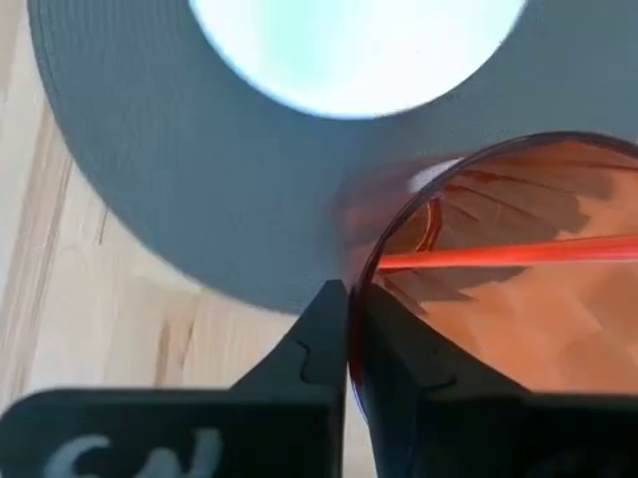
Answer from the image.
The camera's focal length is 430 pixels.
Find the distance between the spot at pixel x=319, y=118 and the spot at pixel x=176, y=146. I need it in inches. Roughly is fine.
~4 inches
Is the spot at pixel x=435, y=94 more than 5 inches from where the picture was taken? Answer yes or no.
yes
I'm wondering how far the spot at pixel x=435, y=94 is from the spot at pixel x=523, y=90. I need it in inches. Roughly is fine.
~4 inches
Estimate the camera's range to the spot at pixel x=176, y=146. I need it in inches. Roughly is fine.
~11 inches
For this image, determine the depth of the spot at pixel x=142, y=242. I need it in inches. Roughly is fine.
~11 inches
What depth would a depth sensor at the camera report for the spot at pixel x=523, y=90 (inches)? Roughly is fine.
~11 inches
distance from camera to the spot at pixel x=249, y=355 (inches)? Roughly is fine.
~11 inches
